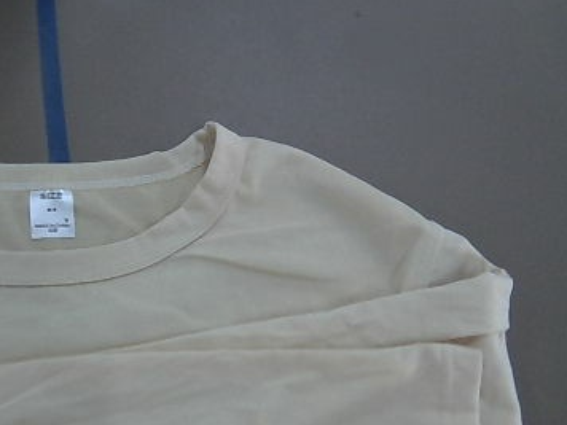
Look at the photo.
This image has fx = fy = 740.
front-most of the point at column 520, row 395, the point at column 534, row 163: point at column 520, row 395
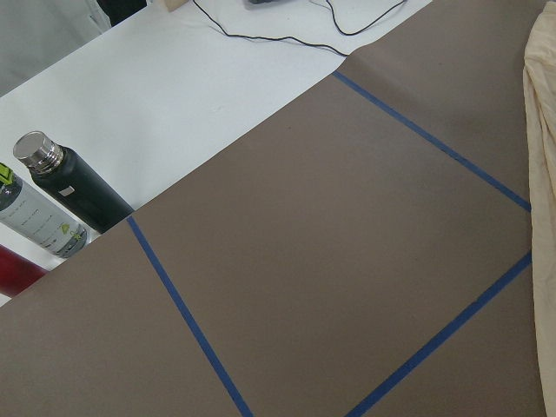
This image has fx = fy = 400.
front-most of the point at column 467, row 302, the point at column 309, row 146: point at column 467, row 302
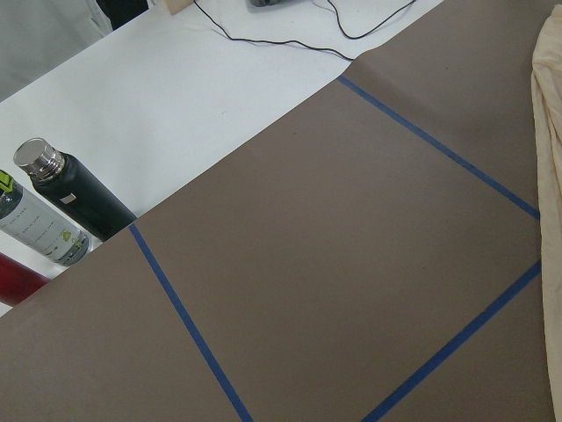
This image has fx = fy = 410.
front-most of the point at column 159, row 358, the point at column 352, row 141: point at column 159, row 358
